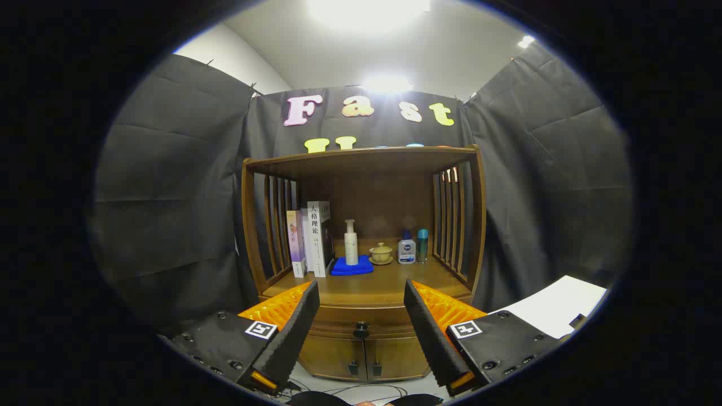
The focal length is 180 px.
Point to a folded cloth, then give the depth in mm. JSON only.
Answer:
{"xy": [357, 269], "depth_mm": 570}

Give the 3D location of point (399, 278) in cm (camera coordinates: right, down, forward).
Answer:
(10.1, 23.6, 51.7)

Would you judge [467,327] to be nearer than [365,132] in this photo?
Yes

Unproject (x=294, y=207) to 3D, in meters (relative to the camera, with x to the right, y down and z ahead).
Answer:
(-0.286, -0.013, 0.702)

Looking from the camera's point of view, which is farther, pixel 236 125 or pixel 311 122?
pixel 311 122

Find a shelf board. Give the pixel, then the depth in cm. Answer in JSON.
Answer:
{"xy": [361, 155], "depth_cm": 39.9}

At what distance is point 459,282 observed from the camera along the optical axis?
43.3cm

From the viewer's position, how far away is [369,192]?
2.364 feet

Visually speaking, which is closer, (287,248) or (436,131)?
(287,248)

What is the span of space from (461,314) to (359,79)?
9.054 ft

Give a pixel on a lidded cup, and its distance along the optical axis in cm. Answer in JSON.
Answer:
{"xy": [381, 254], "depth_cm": 62.6}

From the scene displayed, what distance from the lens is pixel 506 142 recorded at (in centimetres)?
96.7

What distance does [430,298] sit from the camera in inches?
4.29

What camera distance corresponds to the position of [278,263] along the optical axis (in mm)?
528

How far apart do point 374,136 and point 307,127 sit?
21.46 inches

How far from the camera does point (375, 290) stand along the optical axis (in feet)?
1.477

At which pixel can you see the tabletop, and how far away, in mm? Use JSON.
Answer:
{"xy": [389, 284], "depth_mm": 485}

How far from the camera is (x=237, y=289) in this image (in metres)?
0.799

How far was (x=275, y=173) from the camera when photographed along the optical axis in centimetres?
50.4

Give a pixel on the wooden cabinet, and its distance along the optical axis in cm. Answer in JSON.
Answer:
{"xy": [361, 225], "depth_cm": 72.5}

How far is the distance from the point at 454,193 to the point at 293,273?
23.34 inches

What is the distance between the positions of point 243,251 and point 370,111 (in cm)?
151.8

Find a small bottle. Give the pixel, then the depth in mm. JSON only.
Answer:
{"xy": [406, 248], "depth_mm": 627}
